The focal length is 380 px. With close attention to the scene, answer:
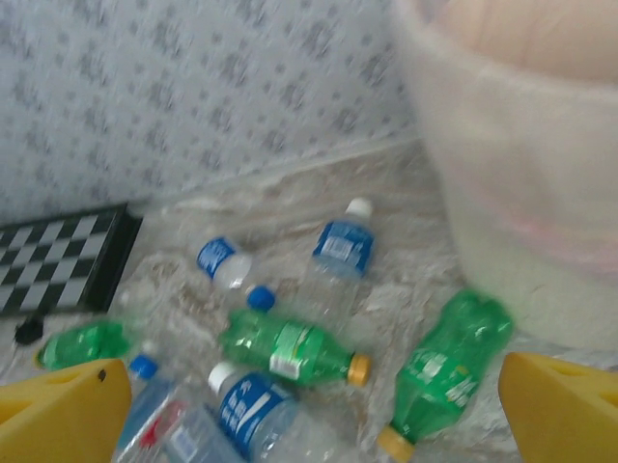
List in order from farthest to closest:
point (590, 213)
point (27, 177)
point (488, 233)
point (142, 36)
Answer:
point (27, 177), point (142, 36), point (488, 233), point (590, 213)

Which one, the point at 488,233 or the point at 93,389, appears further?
the point at 488,233

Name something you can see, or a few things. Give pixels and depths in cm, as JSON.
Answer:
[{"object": "yellow-capped green bottle", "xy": [439, 370], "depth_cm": 31.1}]

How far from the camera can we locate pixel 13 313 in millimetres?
579

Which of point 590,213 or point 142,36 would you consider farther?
point 142,36

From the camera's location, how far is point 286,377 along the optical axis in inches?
14.69

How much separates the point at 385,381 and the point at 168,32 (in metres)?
0.470

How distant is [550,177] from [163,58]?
0.474 m

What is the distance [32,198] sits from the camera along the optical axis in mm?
691

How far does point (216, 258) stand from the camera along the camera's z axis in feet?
1.544

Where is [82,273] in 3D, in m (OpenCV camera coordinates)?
(-0.347, 0.063, 0.569)

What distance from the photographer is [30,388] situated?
2.96 inches

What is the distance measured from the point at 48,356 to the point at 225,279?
0.826 feet

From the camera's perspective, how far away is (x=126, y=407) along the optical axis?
94 mm

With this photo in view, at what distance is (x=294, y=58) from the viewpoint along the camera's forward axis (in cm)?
48.2

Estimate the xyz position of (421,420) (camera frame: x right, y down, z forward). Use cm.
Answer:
(9.1, 15.4, 30.7)

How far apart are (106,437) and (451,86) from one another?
0.180 meters

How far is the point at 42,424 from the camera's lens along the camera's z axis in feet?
0.217
